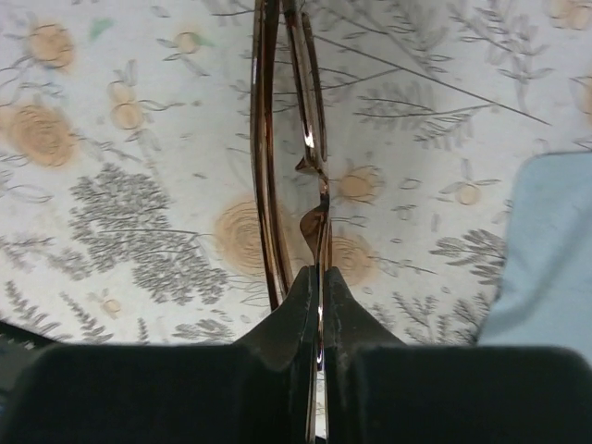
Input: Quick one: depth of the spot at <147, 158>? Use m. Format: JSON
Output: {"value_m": 0.184}
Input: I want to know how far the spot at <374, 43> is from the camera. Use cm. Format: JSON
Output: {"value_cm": 15.3}
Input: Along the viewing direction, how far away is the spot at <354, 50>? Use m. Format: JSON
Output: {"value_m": 0.155}
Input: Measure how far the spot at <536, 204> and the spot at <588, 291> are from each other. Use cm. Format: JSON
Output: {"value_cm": 5.3}
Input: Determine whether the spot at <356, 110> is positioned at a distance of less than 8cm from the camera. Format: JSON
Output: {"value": false}
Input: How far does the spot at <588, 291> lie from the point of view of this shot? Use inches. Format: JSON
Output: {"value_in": 7.0}
